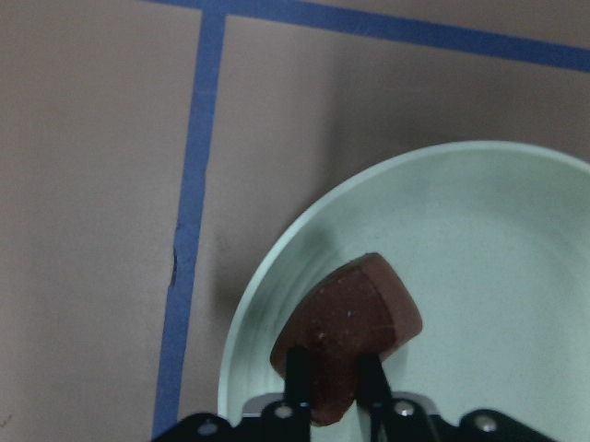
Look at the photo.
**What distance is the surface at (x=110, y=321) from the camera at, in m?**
about 0.179 meters

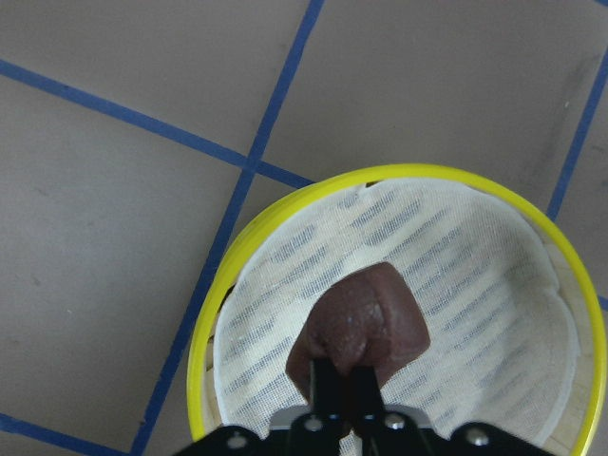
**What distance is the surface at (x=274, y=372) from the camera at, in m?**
about 0.253 meters

